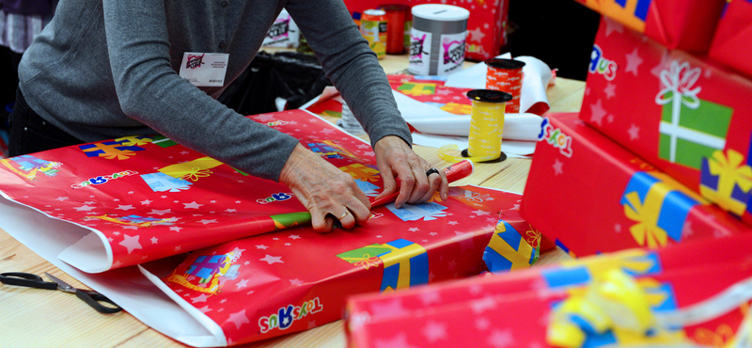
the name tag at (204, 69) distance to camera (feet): 5.1
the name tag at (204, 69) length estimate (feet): 0.3
